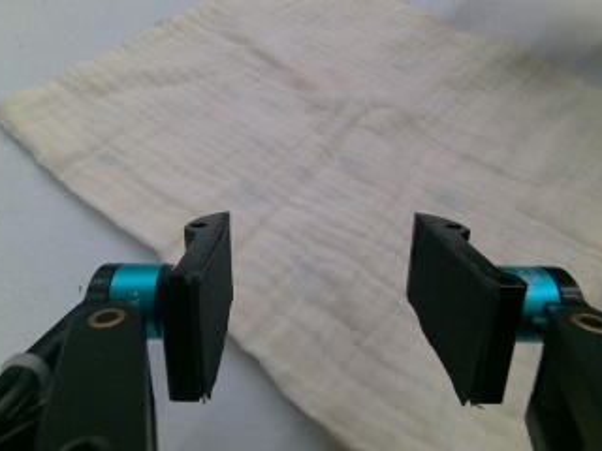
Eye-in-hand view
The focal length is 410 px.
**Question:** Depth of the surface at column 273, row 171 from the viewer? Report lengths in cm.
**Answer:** 20.5

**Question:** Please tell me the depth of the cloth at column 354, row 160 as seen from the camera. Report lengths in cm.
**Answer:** 21.7

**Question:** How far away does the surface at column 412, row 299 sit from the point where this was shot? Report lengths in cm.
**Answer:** 11.0

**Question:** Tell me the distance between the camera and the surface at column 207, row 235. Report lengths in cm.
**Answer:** 9.1

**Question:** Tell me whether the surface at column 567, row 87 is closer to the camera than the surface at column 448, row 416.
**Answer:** no

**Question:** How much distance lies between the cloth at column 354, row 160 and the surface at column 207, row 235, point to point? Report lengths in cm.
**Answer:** 14.0

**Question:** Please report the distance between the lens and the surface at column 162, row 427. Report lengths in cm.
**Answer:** 12.9

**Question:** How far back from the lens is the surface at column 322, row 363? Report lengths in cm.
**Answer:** 14.9

